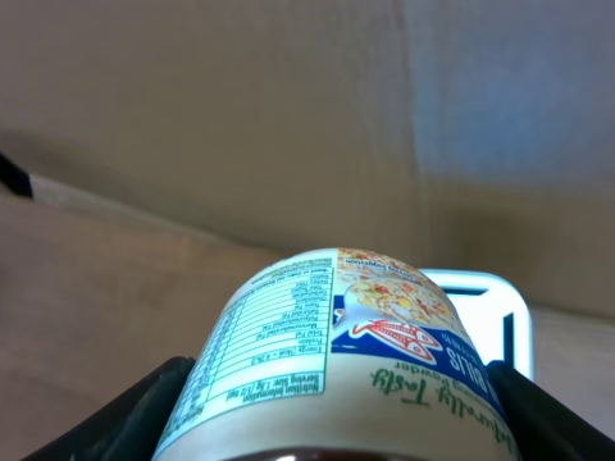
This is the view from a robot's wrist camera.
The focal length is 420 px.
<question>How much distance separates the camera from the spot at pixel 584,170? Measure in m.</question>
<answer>Approximately 0.191 m.</answer>
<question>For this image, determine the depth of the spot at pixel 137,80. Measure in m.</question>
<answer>Approximately 0.301 m.</answer>
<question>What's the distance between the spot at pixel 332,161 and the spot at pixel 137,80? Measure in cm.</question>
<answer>Just about 15.1 cm.</answer>
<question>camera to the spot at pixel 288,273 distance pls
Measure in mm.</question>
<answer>Roughly 93 mm from the viewpoint.</answer>
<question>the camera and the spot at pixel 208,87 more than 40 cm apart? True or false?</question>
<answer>false</answer>
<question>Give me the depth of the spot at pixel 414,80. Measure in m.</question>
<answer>Depth: 0.195 m.</answer>
